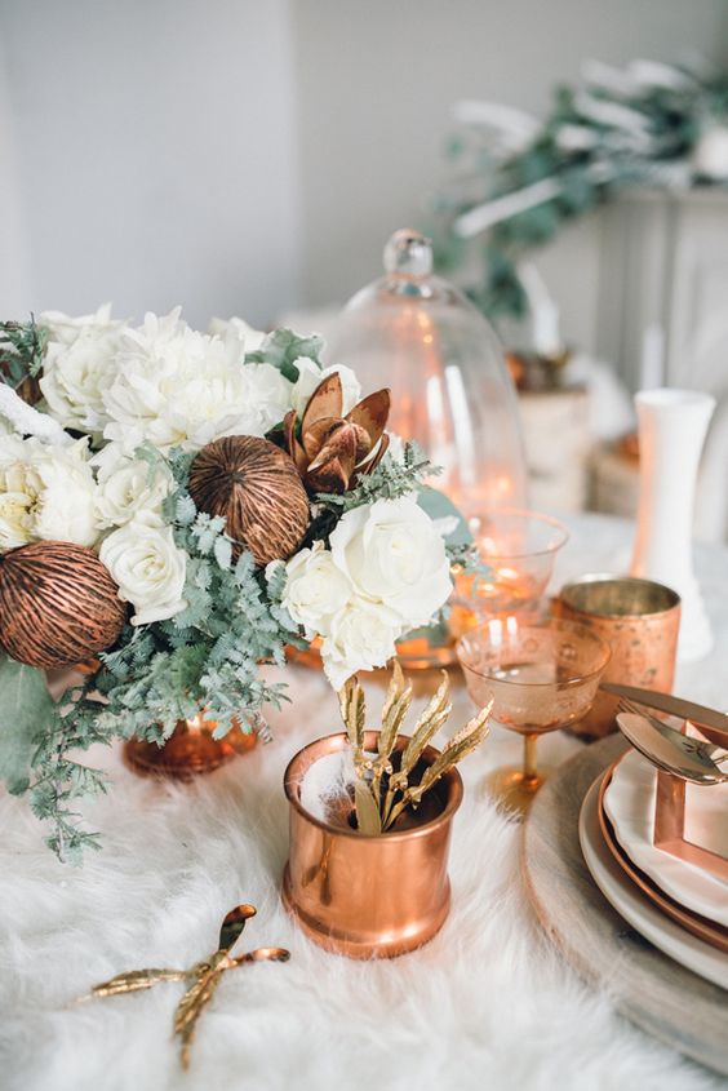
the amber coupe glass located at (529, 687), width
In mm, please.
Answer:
That'd be about 72 mm.
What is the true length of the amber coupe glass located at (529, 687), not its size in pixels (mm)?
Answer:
Estimated 107 mm.
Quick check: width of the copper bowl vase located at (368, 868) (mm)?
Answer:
Maybe 78 mm.
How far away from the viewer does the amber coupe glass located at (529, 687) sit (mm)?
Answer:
Close to 737 mm.
